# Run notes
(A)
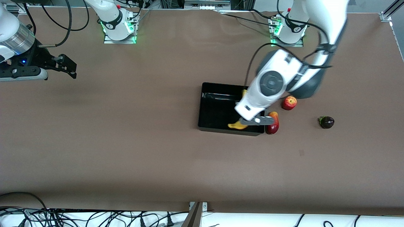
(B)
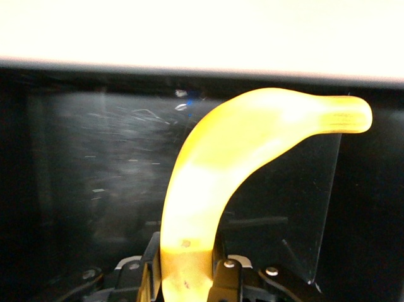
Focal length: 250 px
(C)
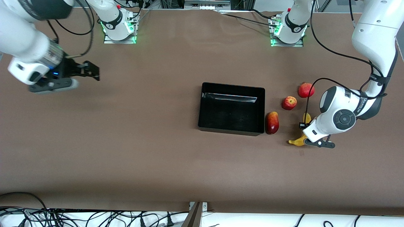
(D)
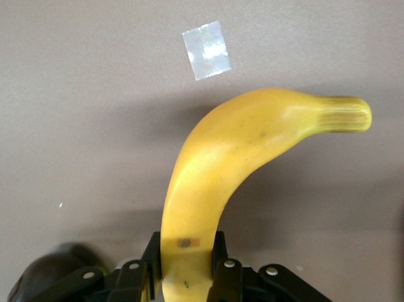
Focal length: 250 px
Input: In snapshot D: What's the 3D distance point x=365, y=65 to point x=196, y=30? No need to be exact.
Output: 10 centimetres
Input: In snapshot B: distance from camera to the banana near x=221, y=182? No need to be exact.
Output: 12 centimetres
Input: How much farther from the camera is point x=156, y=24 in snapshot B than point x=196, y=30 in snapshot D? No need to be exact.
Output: 6 centimetres
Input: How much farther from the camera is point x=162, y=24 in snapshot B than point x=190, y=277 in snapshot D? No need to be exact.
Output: 8 centimetres
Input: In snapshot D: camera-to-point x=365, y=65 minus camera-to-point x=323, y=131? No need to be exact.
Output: 2 centimetres
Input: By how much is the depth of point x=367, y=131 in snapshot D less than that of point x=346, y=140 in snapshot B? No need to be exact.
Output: 9 centimetres
